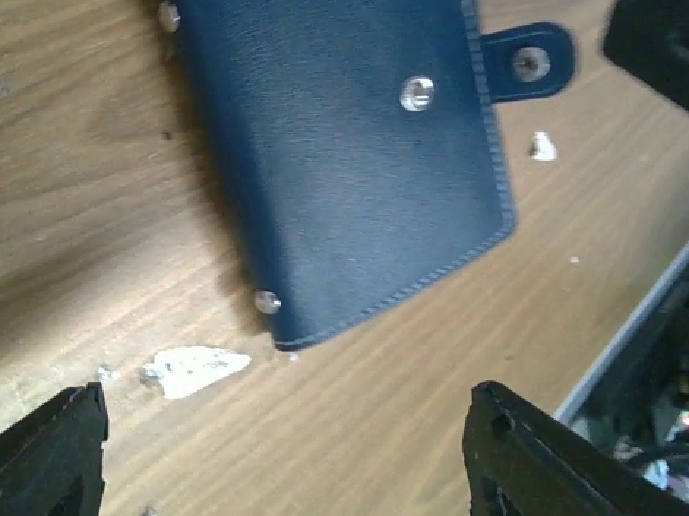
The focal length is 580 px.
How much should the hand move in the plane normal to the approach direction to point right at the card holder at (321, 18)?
0.009 meters to the right and 0.056 meters up.
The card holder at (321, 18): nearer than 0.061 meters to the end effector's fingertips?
No.
